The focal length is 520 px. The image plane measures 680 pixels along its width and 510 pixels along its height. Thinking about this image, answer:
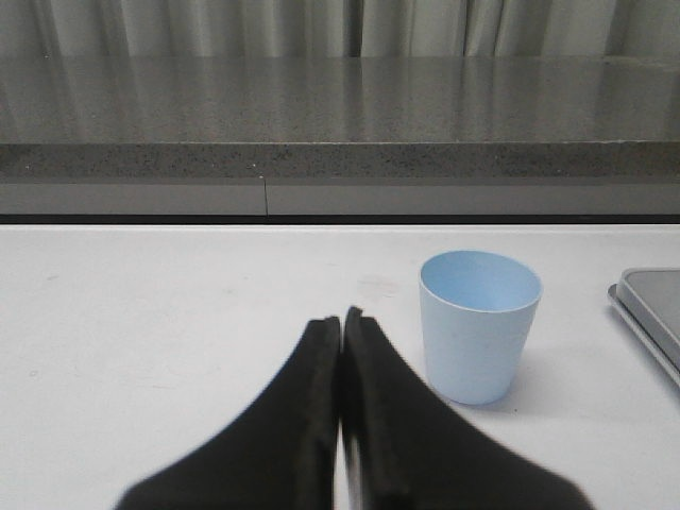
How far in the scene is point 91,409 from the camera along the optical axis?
1.128ft

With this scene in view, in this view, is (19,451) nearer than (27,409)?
Yes

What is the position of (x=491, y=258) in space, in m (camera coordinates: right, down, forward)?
(0.104, 0.019, 0.360)

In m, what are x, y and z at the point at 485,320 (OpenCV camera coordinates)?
(0.083, 0.051, 0.302)

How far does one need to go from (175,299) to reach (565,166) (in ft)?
1.340

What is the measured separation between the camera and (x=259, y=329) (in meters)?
0.416

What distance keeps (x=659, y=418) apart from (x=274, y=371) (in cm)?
25.3

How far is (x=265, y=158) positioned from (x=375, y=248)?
0.491ft

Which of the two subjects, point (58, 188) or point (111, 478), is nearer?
point (111, 478)

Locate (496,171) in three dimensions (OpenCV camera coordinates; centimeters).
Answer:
(16.4, -6.3, 54.9)

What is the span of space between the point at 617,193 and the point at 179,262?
471 millimetres

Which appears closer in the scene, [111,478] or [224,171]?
[111,478]

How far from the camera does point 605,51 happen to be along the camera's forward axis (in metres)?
1.100

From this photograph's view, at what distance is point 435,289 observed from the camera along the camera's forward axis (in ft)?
1.213

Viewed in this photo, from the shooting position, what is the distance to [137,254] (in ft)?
1.733

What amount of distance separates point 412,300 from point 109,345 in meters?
0.246

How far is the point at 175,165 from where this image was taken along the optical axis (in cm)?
55.6

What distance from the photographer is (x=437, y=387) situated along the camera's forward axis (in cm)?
35.1

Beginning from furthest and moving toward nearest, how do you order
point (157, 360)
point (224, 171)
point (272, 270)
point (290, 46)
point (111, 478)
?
point (290, 46) > point (224, 171) > point (272, 270) > point (157, 360) > point (111, 478)

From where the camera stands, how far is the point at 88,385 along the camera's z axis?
1.193ft

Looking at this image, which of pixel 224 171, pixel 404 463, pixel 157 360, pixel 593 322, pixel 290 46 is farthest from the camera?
pixel 290 46

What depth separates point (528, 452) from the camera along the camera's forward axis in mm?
313

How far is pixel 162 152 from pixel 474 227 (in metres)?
0.345
